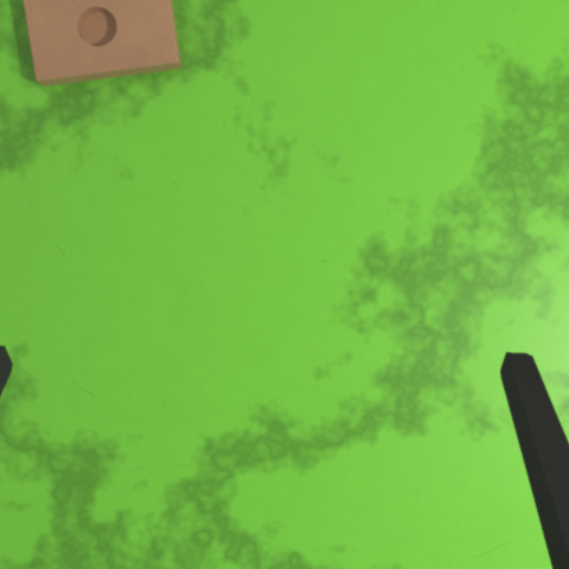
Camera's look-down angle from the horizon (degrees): 87
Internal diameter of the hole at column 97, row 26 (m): 0.019
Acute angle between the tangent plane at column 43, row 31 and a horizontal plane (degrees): 0
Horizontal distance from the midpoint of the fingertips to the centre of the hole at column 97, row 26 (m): 0.157
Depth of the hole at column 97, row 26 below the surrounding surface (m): 0.007
